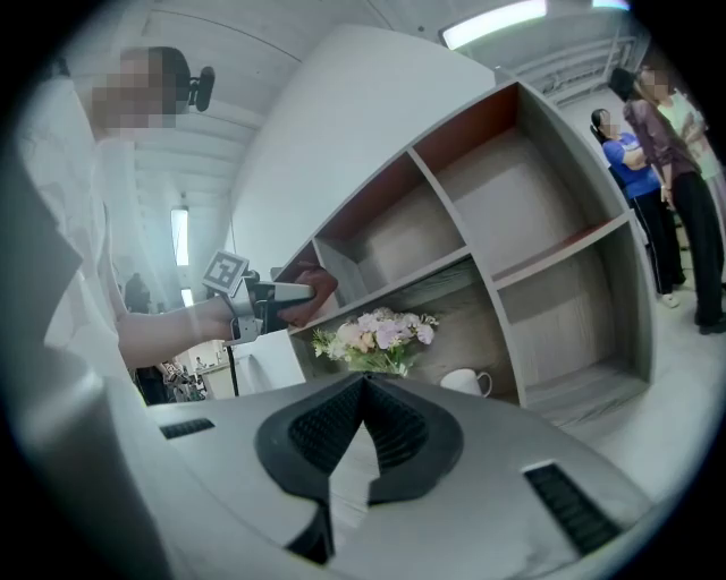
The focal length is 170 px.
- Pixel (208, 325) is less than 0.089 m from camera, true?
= no
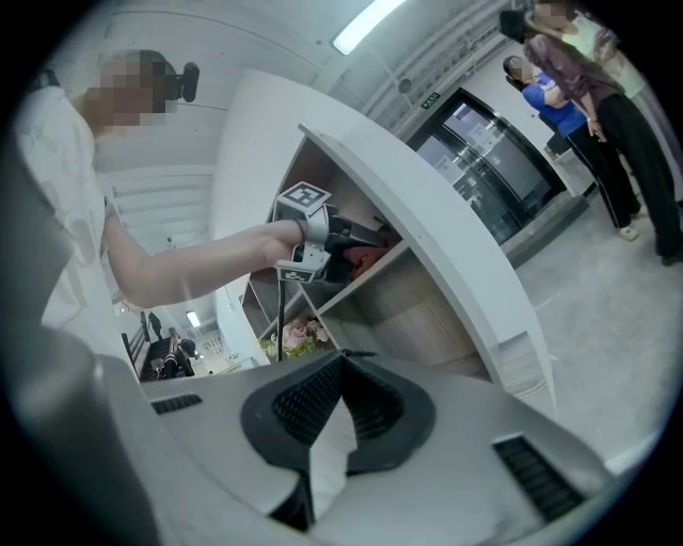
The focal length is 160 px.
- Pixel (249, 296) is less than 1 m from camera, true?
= yes
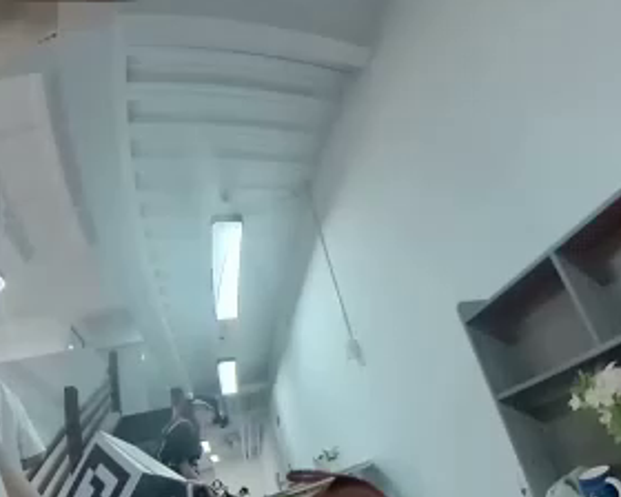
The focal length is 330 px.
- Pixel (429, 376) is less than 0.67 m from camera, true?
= no
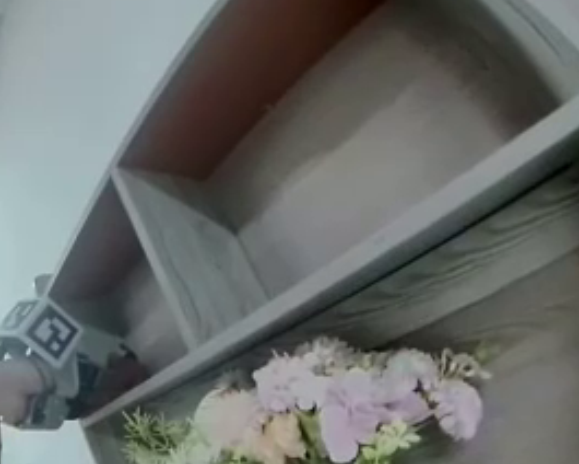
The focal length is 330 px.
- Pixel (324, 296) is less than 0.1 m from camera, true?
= no
